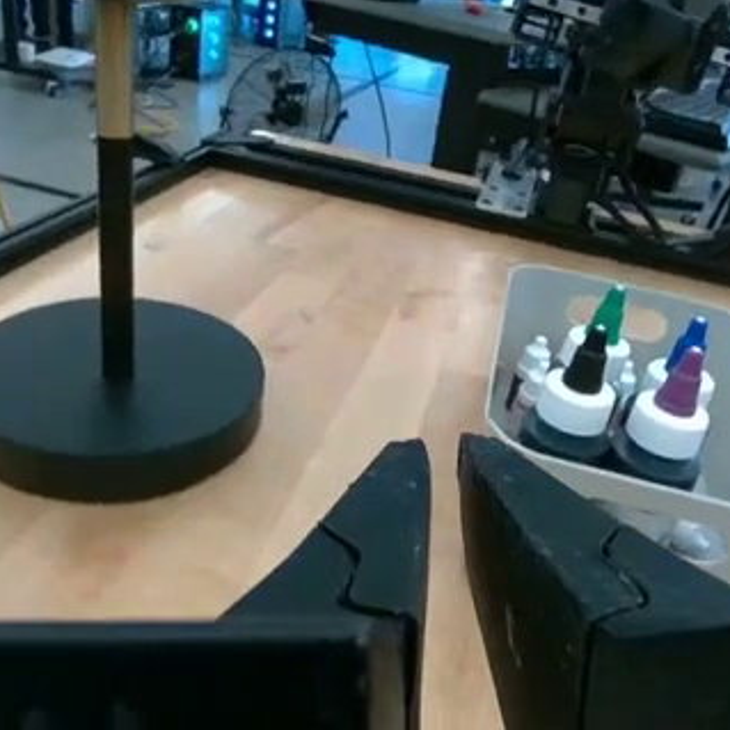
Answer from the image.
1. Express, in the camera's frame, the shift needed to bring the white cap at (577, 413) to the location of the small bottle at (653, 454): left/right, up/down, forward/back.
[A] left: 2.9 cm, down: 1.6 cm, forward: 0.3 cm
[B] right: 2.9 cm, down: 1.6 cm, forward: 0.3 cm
[B]
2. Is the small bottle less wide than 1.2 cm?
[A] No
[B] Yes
[A]
